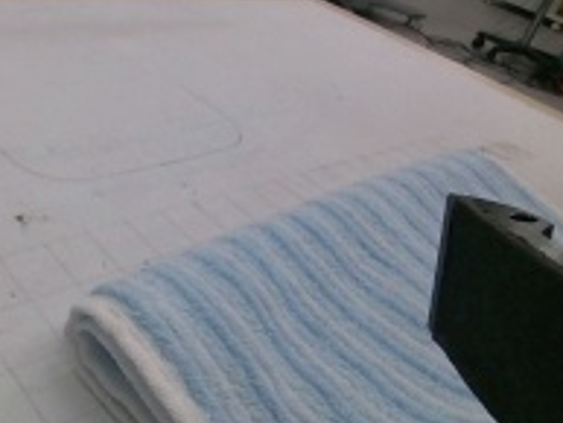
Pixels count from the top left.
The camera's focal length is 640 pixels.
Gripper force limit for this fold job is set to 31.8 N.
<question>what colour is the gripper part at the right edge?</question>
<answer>Black</answer>
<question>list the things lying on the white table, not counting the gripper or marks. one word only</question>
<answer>Towel</answer>
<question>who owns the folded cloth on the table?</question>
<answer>I can't tell who owns it from the photo.</answer>
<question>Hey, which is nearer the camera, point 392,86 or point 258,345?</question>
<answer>Point 258,345.</answer>
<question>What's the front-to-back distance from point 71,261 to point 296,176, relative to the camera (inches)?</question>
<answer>4.6in.</answer>
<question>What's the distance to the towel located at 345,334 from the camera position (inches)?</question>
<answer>9.3in.</answer>
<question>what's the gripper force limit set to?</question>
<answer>The gripper force limit is set to 31.8 N.</answer>
